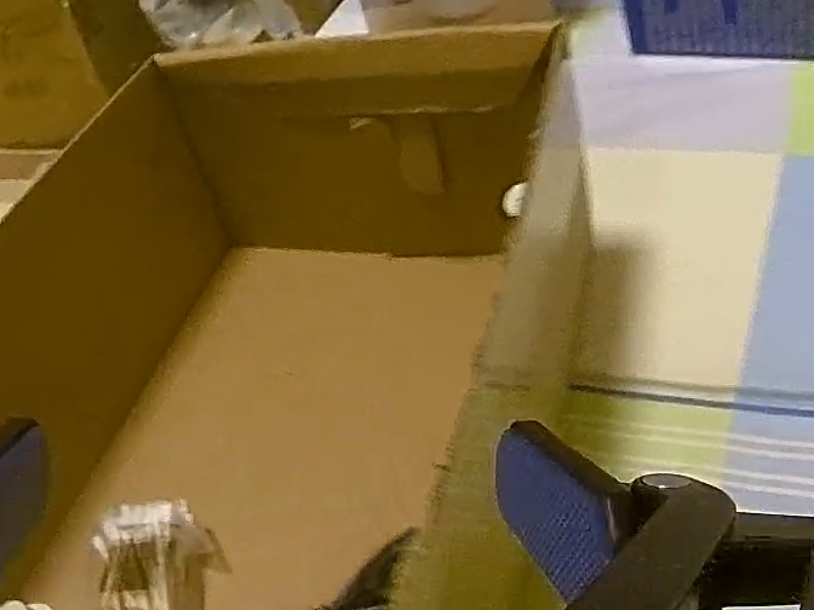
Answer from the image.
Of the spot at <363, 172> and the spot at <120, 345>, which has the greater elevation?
spot at <363, 172>
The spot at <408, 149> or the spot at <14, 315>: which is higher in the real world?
spot at <14, 315>
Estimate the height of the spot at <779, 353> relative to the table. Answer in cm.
0.0
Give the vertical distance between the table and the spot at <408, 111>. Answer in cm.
9.6
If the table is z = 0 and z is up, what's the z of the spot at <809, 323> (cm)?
0.0
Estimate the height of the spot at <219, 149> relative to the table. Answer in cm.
7.9
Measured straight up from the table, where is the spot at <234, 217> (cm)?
3.1
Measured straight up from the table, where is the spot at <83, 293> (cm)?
8.0
